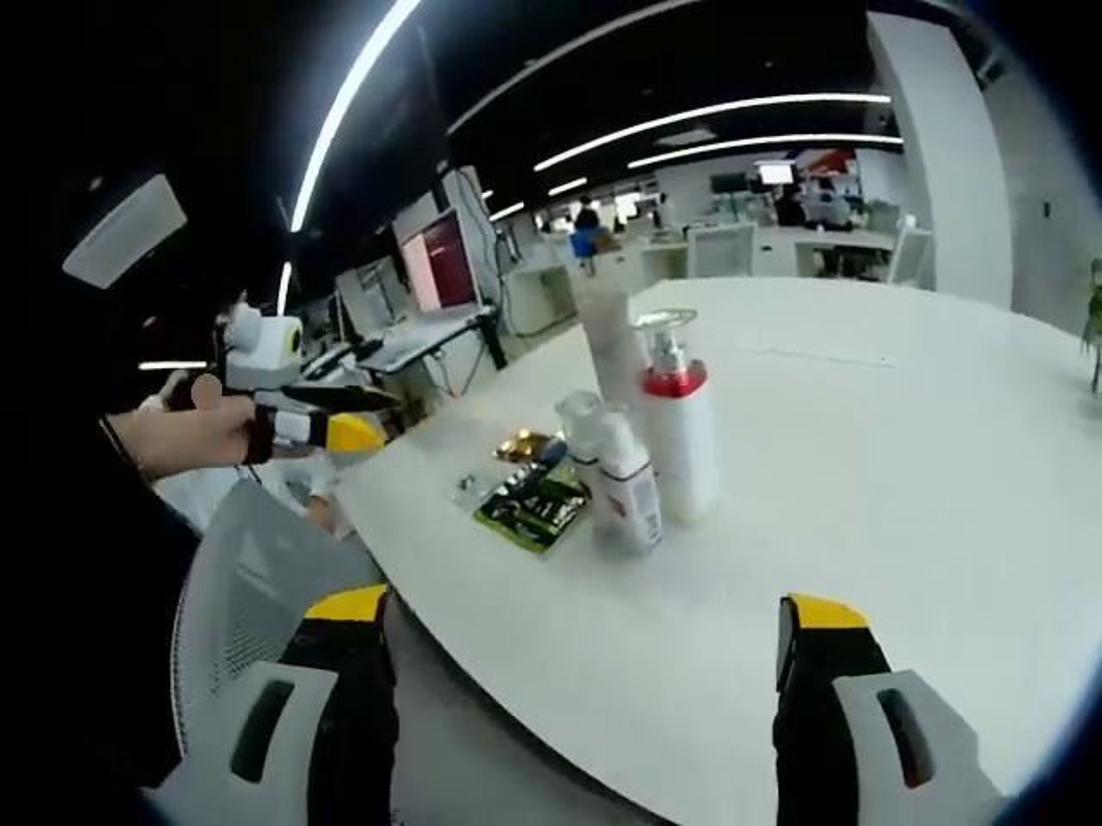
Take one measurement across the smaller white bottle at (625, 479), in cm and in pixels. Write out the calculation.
Actual span ≈ 3.3 cm
Opposite edges: (603, 484), (652, 474)
Apparent span = √((652 − 603)² + (484 − 474)²) = 50 px
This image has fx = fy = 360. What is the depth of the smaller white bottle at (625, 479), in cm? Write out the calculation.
Depth = focal length × actual span / apparent span = 360 × 3.3 / 50 = 23.8 cm
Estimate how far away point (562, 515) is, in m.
0.327
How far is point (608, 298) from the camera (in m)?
0.234
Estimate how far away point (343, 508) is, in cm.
45.7
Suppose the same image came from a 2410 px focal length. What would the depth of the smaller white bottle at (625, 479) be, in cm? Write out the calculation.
Depth = focal length × actual span / apparent span = 2410 × 3.3 / 50 = 159.1 cm
